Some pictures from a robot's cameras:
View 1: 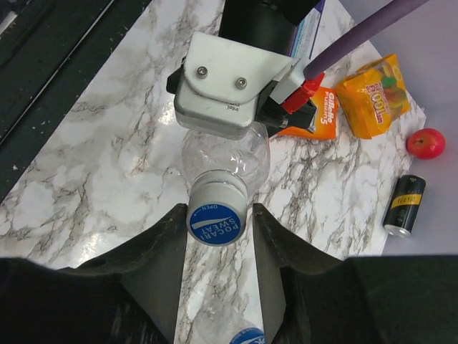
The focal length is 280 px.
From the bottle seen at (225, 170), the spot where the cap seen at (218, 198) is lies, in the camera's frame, 0.003 metres left, 0.014 metres down and 0.024 metres back.
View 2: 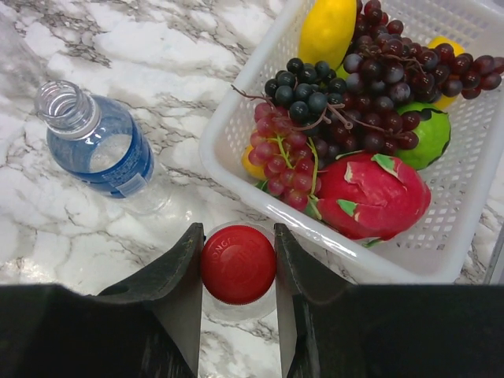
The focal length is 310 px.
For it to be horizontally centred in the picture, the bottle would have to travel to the right.
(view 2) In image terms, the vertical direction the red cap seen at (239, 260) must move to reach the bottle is up.
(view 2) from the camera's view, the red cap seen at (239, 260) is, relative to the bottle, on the right.
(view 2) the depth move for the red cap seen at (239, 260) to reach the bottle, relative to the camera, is farther
